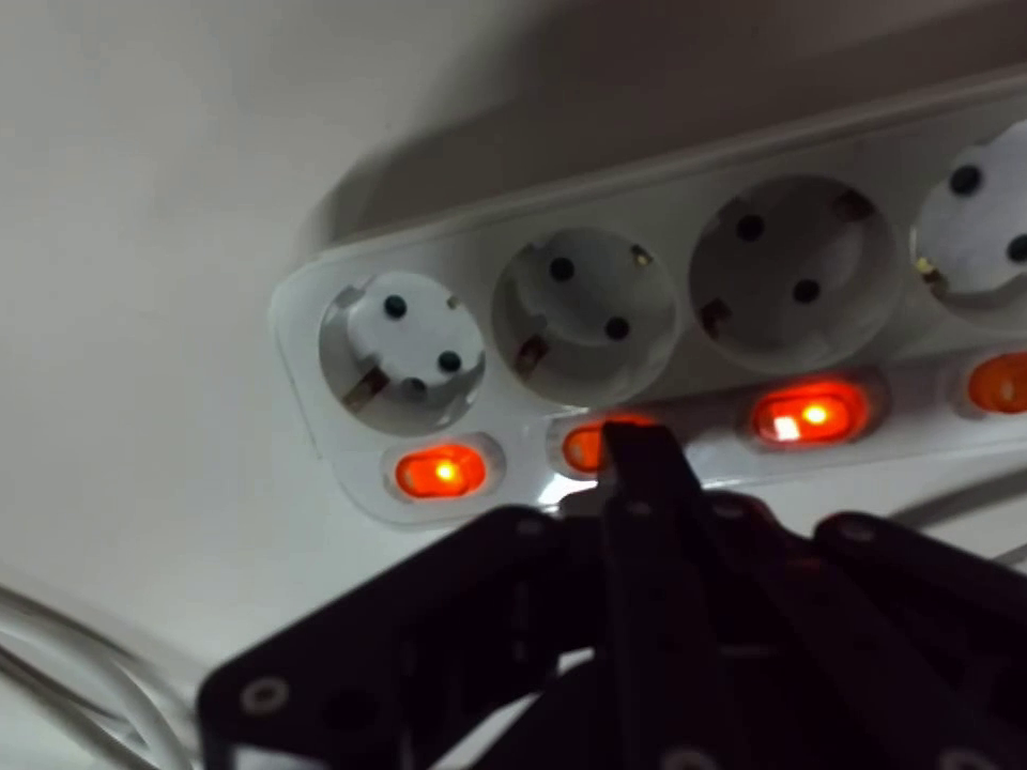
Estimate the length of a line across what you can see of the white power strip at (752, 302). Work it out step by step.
Actual span: about 7.3 cm
Edges: (717, 147), (792, 473)
Span in pixels = sqrt((792 - 717)^2 + (473 - 147)^2) = 335 px
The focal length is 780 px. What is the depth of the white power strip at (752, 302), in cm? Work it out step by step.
Distance = focal length * actual span / span in pixels = 780 * 7.3 / 335 = 17.0 cm
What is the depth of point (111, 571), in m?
0.262
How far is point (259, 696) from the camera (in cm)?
8.5
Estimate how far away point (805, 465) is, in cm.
17.5
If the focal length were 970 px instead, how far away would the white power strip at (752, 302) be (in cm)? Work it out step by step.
Distance = focal length * actual span / span in pixels = 970 * 7.3 / 335 = 21.1 cm
